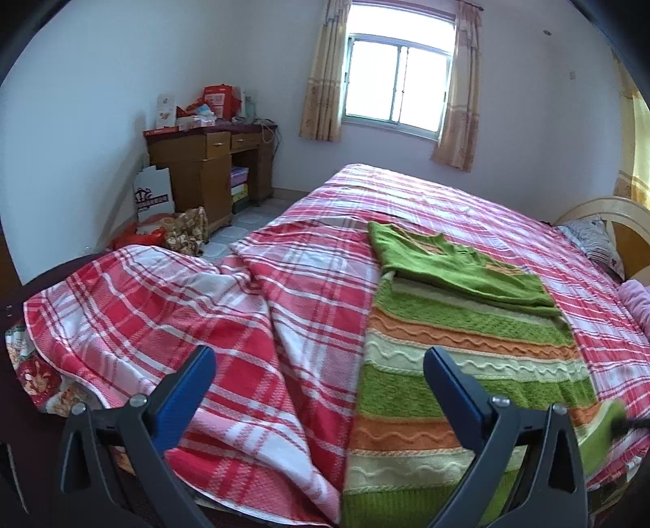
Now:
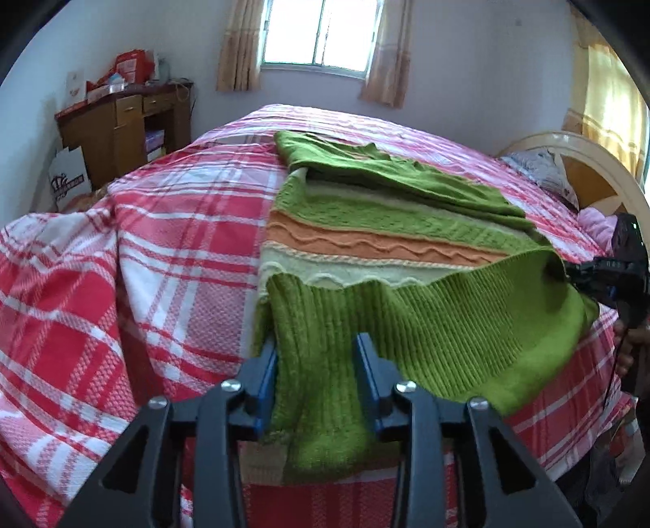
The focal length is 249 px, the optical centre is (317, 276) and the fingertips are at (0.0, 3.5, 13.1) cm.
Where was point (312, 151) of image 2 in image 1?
[397, 252]
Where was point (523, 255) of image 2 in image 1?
[539, 342]
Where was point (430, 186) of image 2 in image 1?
[477, 285]
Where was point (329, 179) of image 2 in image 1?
[408, 278]
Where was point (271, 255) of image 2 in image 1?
[372, 337]
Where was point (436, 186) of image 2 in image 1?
[482, 284]
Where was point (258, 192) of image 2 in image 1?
[361, 285]
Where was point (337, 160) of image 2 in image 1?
[414, 259]
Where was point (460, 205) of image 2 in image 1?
[499, 301]
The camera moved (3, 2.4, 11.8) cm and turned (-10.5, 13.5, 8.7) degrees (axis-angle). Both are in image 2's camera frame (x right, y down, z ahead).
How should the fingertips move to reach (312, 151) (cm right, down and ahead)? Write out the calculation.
Same point in image 1: (397, 252)
Lens distortion: too large to triangulate
Depth by eye ≈ 26.3 cm
Right of the camera ≈ -0.6 cm
Down from the camera ≈ -14.4 cm
From the fingertips = (right, down, depth) - fingertips = (-0.6, -14.4, 26.3) - (0.0, 3.5, 13.1) = (-0.6, -17.9, 13.2) cm
Would closing now pinch that exact spot? no
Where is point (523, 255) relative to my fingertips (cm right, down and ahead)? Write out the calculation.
Same point in image 1: (539, 342)
Lens distortion: too large to triangulate
Depth by eye ≈ 16.3 cm
Right of the camera ≈ 18.1 cm
Down from the camera ≈ -1.8 cm
From the fingertips = (right, down, depth) - fingertips = (18.1, -1.8, 16.3) - (0.0, 3.5, 13.1) = (18.1, -5.3, 3.2) cm
Would closing now pinch that exact spot? no
